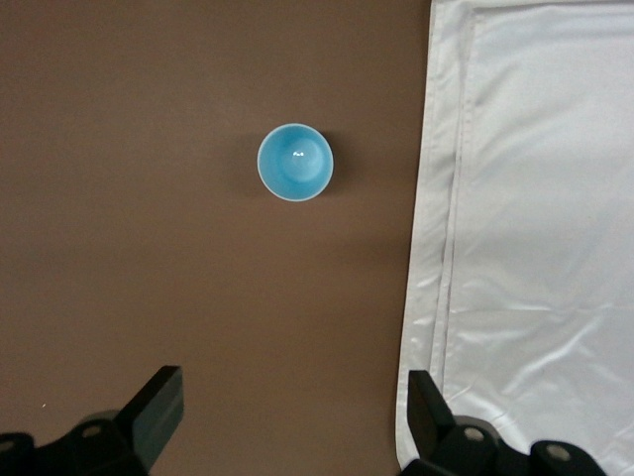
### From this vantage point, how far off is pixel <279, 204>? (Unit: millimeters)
Pixel <279, 204> sits about 475 millimeters away.

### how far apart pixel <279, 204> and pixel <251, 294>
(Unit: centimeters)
roughly 12.5 centimeters

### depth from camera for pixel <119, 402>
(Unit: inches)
21.8 inches.

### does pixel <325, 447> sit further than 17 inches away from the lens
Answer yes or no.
Yes

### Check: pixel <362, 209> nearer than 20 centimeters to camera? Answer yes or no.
No

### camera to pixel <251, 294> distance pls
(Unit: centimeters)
Roughly 50.5 centimeters.

